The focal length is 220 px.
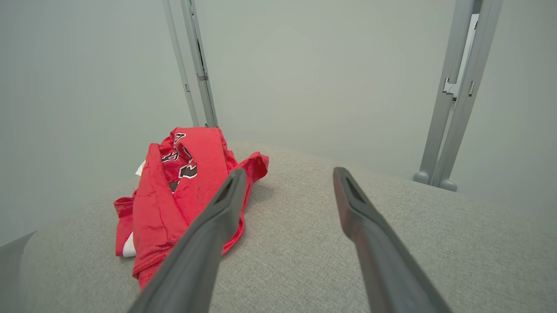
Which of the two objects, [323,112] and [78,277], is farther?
[323,112]

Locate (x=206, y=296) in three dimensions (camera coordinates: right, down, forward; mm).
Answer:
(-21, 42, 65)

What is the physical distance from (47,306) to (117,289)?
0.304ft

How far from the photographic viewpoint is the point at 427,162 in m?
0.62

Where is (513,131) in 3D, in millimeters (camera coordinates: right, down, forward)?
(537, -58, 472)

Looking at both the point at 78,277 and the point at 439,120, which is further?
the point at 439,120

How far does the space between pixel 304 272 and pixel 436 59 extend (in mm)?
588

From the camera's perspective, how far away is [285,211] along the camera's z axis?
1.062 ft

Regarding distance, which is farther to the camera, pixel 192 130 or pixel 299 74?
pixel 299 74

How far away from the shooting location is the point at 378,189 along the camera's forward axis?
0.36m

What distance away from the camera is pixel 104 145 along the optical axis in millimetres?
865

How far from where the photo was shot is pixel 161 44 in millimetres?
921

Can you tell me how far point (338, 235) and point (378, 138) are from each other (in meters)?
0.51

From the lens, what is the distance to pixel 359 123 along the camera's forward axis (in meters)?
0.71

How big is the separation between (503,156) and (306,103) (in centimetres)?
57.1

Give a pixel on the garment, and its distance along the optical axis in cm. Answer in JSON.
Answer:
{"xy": [179, 193], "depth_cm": 32.1}

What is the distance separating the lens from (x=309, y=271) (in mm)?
235

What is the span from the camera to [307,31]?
70.4 cm
